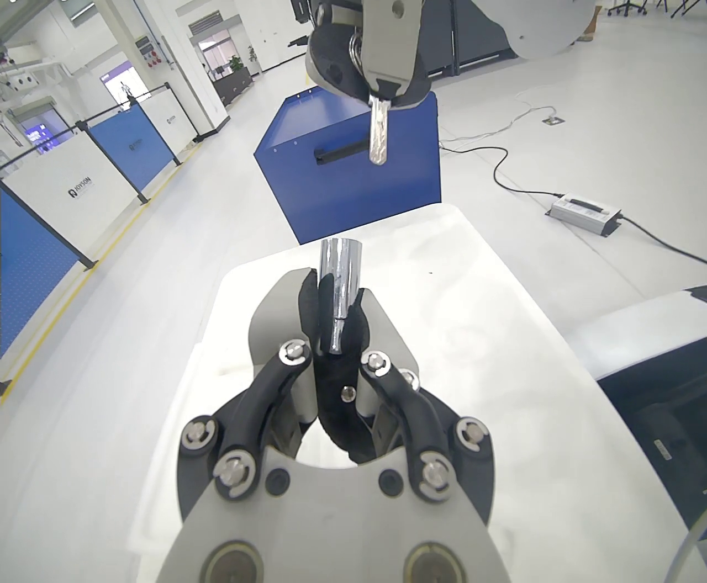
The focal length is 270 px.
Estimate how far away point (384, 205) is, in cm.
68.0
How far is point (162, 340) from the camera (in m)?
1.548
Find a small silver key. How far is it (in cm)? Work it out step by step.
Location: (379, 106)
Opposite edges: (379, 164), (380, 99)
Size in pixels = √((380 - 379)² + (164 - 99)²) = 65 px
Real size ≈ 2.7 cm
Depth = focal length × real size / size in pixels = 270 × 2.7 / 65 = 11.2 cm
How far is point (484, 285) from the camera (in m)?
0.426
